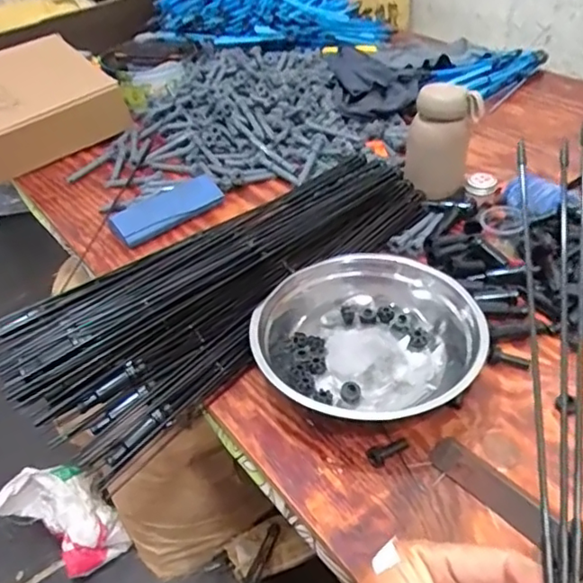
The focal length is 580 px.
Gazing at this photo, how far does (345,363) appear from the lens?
615 millimetres

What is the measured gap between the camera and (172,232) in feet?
2.673

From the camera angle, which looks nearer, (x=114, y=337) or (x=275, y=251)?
(x=114, y=337)

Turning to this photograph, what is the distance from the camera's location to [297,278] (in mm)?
648

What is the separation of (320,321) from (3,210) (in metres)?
1.990

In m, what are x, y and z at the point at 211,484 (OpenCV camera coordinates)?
(-0.144, 0.350, 1.029)

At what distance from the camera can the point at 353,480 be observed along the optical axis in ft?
1.691

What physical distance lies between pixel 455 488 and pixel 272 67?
837 millimetres

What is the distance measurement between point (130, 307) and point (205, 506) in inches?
22.72

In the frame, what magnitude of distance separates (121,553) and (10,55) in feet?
3.466

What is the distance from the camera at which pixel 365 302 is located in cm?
66.7

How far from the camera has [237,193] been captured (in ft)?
2.951

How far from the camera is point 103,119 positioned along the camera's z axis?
1076 mm

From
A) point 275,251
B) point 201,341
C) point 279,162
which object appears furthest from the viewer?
point 279,162

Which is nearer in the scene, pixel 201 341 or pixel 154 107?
pixel 201 341

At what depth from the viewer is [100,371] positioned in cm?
57.7

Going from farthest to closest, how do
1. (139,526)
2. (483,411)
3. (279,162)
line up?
(139,526), (279,162), (483,411)

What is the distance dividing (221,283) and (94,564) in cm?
86.9

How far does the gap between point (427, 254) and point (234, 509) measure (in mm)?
660

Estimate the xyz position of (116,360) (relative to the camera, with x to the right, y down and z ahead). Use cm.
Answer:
(-18.0, 7.1, 58.3)

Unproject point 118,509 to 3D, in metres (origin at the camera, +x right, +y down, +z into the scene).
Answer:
(-0.362, 0.456, 1.171)

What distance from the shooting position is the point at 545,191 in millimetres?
762
